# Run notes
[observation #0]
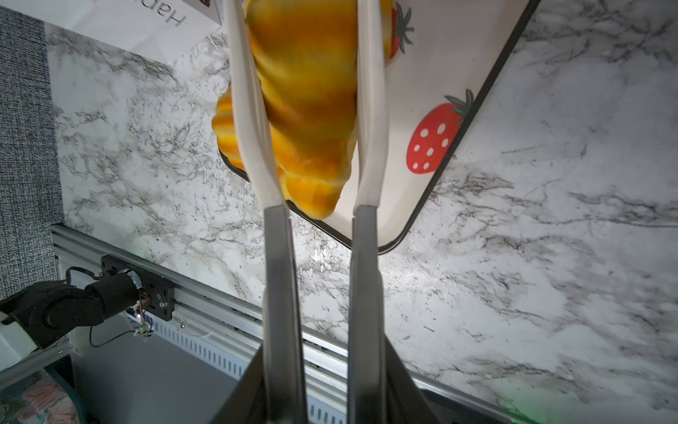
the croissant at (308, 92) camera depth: 103 mm
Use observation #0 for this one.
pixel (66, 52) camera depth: 444 mm
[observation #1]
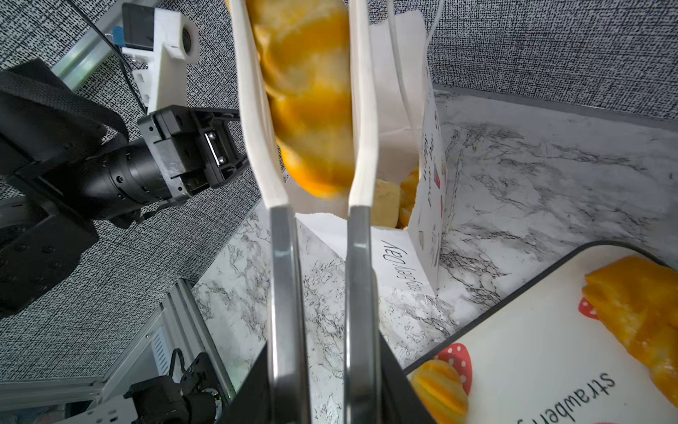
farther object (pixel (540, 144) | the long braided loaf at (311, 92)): Pixel (540, 144)
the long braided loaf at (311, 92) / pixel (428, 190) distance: 181 mm
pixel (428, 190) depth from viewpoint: 246 mm
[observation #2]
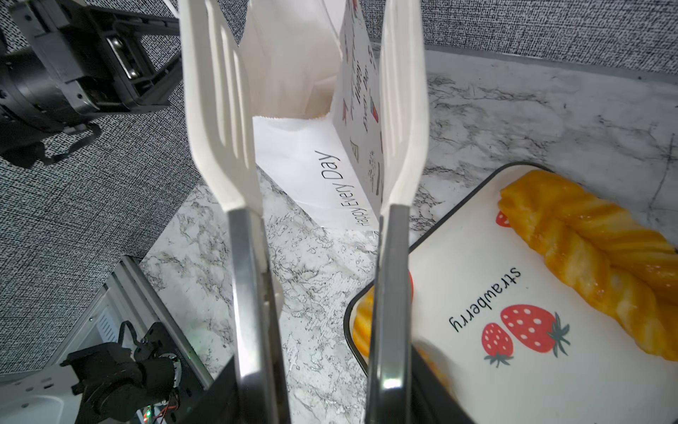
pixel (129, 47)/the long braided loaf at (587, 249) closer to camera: Pixel (129, 47)
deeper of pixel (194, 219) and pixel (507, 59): Pixel (194, 219)
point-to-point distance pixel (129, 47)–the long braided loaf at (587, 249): 482 mm
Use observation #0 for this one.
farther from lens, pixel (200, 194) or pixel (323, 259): Pixel (200, 194)
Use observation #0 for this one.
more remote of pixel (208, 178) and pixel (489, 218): Pixel (208, 178)
